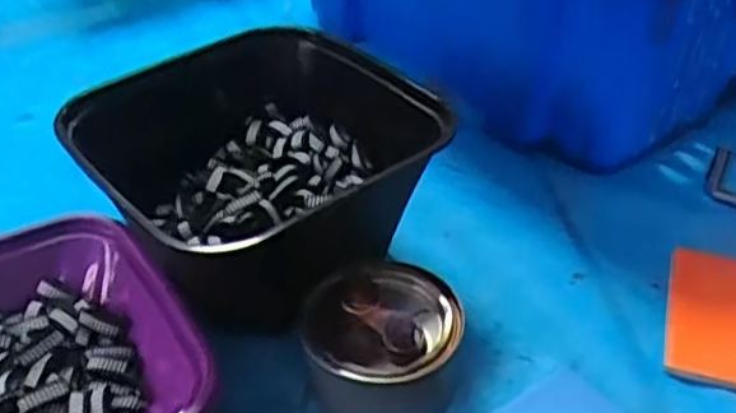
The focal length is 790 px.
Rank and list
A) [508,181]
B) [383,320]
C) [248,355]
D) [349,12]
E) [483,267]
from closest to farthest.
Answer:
[383,320] → [248,355] → [483,267] → [508,181] → [349,12]

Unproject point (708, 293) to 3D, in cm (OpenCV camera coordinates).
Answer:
(20.2, 5.2, 46.9)

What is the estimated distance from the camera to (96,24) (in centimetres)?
79.6

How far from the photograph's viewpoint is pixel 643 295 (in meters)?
0.482

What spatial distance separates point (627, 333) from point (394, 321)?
0.153 m

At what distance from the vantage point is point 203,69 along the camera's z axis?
534 mm

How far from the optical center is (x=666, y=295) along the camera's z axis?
48.1 centimetres

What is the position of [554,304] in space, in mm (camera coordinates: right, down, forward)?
(111, 58, 469)

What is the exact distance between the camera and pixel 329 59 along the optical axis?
1.721 feet

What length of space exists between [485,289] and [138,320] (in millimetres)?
206

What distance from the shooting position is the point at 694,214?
1.777 feet

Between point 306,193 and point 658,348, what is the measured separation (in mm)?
221

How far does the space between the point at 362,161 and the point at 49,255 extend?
0.198 m

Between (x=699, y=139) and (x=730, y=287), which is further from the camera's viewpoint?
(x=699, y=139)

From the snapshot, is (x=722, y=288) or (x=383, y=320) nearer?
(x=383, y=320)

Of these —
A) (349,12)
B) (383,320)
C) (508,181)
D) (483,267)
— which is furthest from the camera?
(349,12)

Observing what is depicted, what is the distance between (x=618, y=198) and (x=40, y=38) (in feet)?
1.902

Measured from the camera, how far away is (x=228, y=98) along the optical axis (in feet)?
1.771

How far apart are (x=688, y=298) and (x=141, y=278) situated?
317mm

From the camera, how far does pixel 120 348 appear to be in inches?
16.93

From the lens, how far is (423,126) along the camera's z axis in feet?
1.524

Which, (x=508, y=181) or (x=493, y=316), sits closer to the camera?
(x=493, y=316)

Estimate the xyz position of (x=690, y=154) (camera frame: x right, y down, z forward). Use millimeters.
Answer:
(244, -39, 598)
